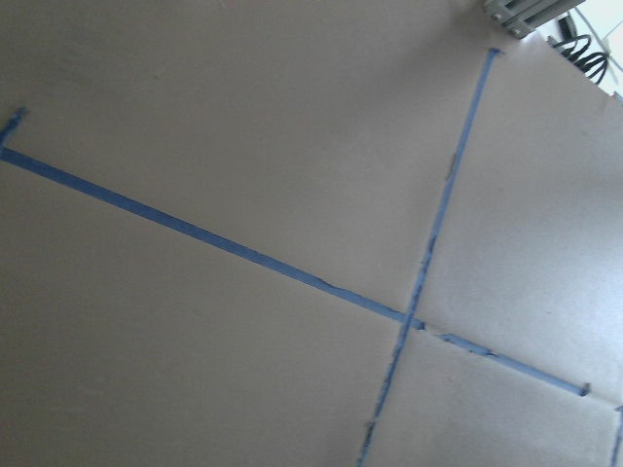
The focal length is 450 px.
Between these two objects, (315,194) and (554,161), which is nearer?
(315,194)

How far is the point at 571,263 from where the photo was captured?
1.863 ft

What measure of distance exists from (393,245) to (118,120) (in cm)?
28.1

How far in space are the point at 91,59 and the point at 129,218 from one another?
0.132 meters

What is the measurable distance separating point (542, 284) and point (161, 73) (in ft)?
1.573

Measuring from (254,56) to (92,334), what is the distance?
278 millimetres

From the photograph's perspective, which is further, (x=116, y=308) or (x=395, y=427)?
(x=395, y=427)

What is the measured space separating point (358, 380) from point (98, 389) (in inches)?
9.07

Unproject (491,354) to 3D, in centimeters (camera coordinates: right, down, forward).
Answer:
(20.1, 13.3, 50.8)

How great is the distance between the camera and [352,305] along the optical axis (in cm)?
44.4

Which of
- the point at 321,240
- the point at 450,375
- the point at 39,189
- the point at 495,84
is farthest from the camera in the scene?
the point at 495,84

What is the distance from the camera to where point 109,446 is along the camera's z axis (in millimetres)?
353

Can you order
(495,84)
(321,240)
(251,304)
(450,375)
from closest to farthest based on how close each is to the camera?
(251,304) → (321,240) → (450,375) → (495,84)

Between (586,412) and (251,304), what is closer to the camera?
(251,304)

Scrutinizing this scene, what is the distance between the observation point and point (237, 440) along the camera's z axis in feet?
1.286

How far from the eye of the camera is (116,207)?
0.366m

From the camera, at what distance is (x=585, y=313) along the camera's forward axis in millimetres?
572

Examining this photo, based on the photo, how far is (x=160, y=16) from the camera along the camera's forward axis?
0.388 metres

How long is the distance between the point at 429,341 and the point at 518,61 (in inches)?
14.04

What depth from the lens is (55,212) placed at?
0.349 meters

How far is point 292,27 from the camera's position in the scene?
1.432 feet

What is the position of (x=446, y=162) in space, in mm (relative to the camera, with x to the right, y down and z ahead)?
(148, -81, 499)

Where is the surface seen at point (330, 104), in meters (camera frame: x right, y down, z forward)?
(0.018, -0.130, 0.448)
